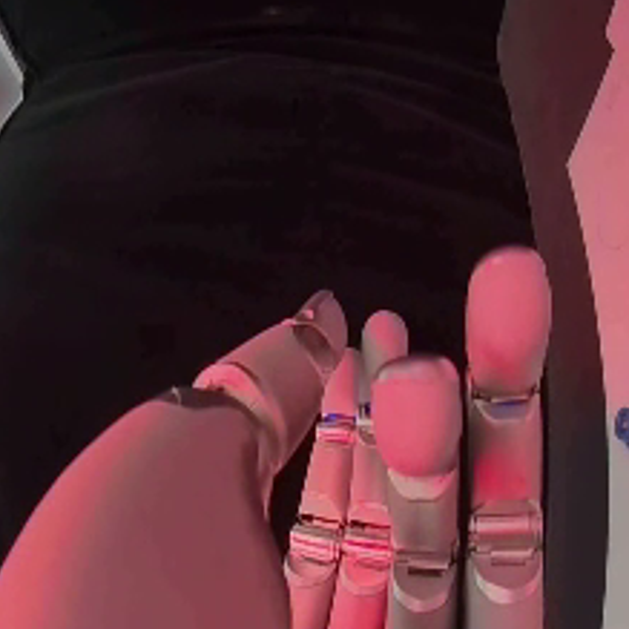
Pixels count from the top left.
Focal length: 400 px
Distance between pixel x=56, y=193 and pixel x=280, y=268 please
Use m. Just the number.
0.662

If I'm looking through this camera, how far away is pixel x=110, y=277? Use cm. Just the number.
77.6

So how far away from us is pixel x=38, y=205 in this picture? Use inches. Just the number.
35.6

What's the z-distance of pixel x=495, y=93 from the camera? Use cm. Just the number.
101.9

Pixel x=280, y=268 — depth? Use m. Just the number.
0.763

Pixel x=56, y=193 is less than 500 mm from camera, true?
No

